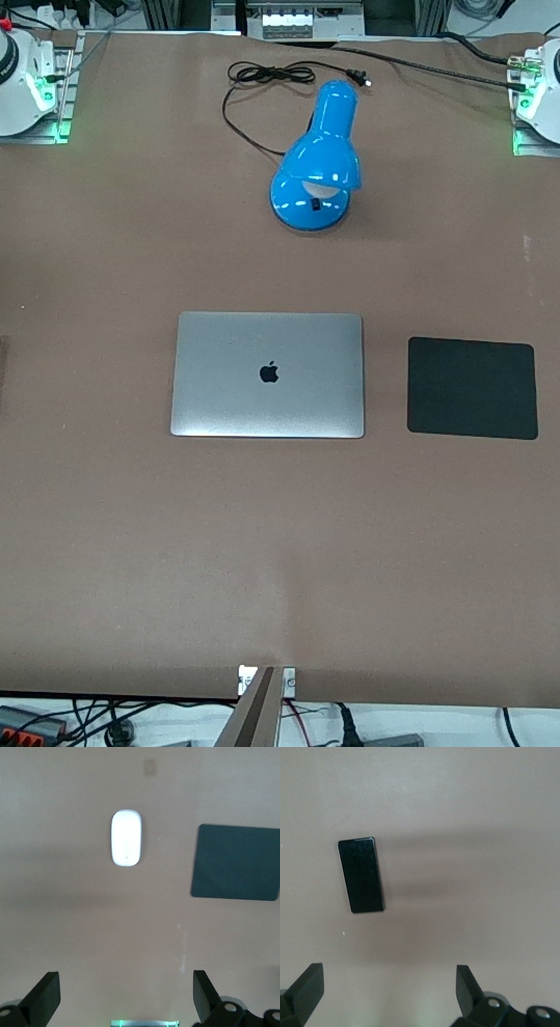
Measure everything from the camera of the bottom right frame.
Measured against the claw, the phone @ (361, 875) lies left.
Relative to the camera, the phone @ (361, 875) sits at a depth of 46.4 centimetres.
